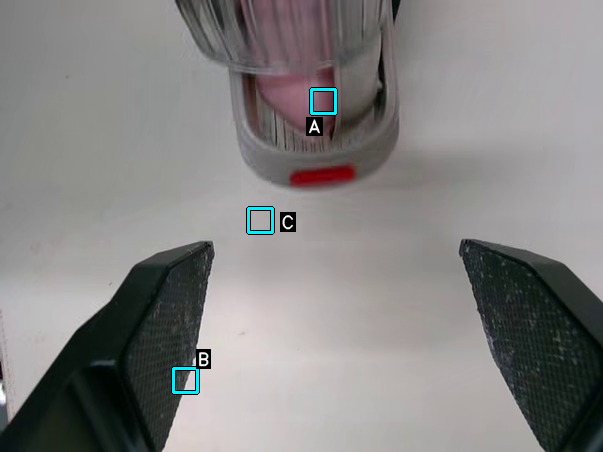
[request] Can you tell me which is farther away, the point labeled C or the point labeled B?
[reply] The point labeled C is farther.
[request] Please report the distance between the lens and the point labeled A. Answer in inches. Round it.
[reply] I'd say 5in.
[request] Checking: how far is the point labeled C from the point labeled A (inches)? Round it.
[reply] It's about 2in.
